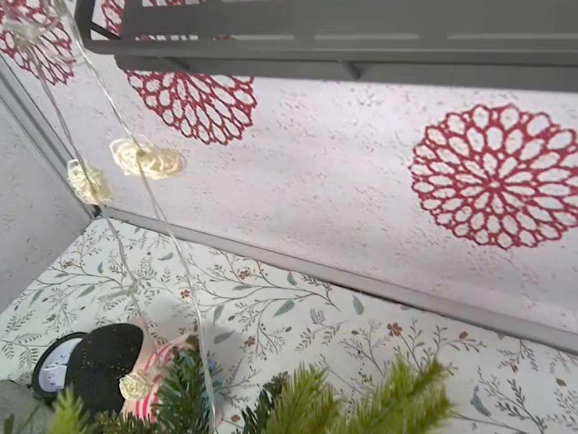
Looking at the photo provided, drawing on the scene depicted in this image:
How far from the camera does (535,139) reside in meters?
0.358

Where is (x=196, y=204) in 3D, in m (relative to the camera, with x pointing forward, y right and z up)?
(0.707, -0.151, 0.018)

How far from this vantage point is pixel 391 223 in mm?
518

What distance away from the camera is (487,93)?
0.353 m

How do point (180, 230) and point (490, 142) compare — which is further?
point (180, 230)

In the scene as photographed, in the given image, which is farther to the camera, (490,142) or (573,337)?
(573,337)

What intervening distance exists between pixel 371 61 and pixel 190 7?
0.173 m

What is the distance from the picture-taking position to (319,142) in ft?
1.599

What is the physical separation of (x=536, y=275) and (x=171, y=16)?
44.8 cm

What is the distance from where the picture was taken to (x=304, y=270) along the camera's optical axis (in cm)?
63.2

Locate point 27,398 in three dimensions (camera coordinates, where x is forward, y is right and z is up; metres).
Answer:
(0.537, -0.329, -0.215)

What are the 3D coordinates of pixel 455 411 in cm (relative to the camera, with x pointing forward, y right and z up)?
(42.5, 17.7, -19.2)

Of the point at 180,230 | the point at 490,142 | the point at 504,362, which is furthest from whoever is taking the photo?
the point at 180,230

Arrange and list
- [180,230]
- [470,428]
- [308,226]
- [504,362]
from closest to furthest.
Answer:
[470,428]
[504,362]
[308,226]
[180,230]

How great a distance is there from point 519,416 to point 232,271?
0.417m

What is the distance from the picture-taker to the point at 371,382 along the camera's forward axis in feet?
1.548

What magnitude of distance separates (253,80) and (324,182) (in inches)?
5.58

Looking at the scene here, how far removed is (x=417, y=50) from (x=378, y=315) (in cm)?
35.0

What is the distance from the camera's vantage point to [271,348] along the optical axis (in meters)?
0.539

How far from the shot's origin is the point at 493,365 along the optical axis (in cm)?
44.8

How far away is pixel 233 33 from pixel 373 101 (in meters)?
0.156

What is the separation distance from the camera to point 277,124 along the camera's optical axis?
0.501m
